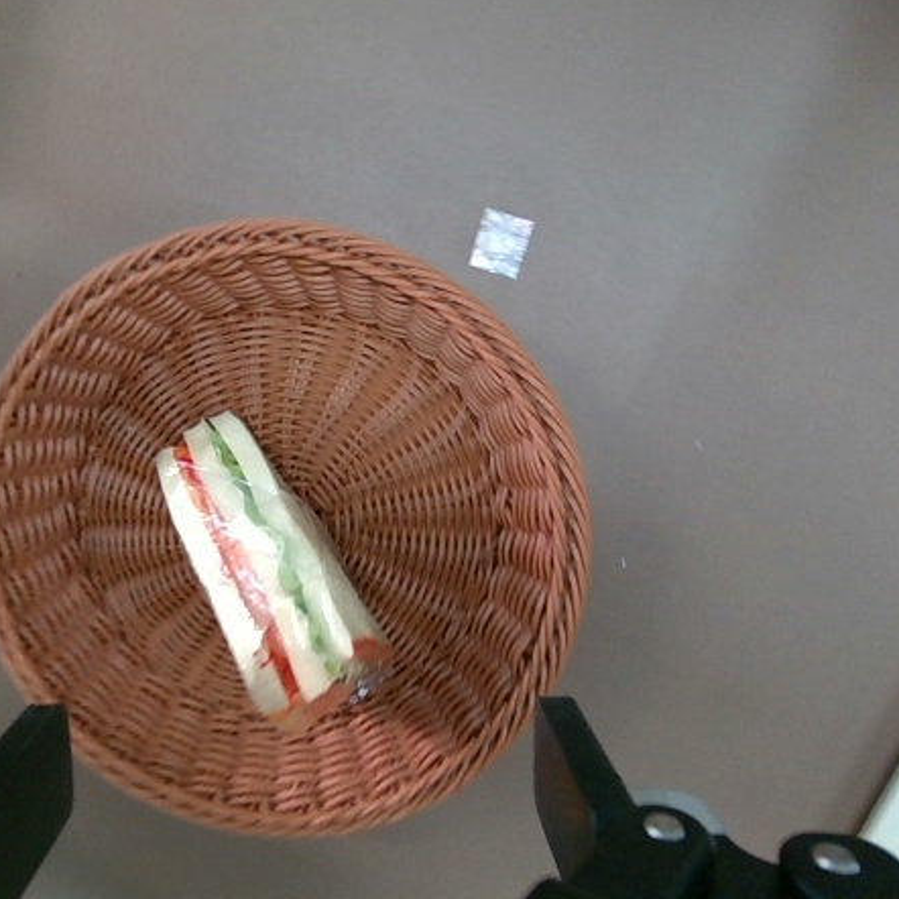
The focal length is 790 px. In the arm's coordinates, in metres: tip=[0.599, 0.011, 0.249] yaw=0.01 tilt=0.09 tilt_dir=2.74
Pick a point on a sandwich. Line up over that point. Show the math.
Sandwich: pixel (267, 576)
Where the gripper would land: (368, 463)
Error right in the picture: about -0.037 m
Error up in the picture: about -0.033 m
Picture right, in the arm's axes = (cos(yaw), sin(yaw)) = (cos(0.01), sin(0.01)) = (1.000, 0.010)
Picture up, in the arm's axes = (-sin(yaw), cos(yaw)) = (-0.010, 1.000)
Move = error right * picture right + error up * picture up = -0.037 * (1.000, 0.010) + (-0.033) * (-0.010, 1.000) = (-0.037, -0.033) m
Goal = tip + move = (0.599, 0.011) + (-0.037, -0.033) = (0.562, -0.022) m
Length of the move = sqrt((-0.037)^2 + (-0.033)^2) = 0.050 m
Lined up before the move (within 0.02 m)? 0.050 >= 0.02, so no
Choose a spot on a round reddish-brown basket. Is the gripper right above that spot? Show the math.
Round reddish-brown basket: pixel (474, 432)
Where the gripper would land: (368, 463)
Error right in the picture: about 0.054 m
Error up in the picture: about 0.014 m
Picture right, in the arm's axes = (cos(yaw), sin(yaw)) = (cos(0.01), sin(0.01)) = (1.000, 0.010)
Picture up, in the arm's axes = (-sin(yaw), cos(yaw)) = (-0.010, 1.000)
Move = error right * picture right + error up * picture up = 0.054 * (1.000, 0.010) + 0.014 * (-0.010, 1.000) = (0.054, 0.015) m
Goal = tip + move = (0.599, 0.011) + (0.054, 0.015) = (0.653, 0.026) m
Length of the move = sqrt(0.054^2 + 0.015^2) = 0.056 m
Lined up (within 0.02 m)? 0.056 >= 0.02, so no
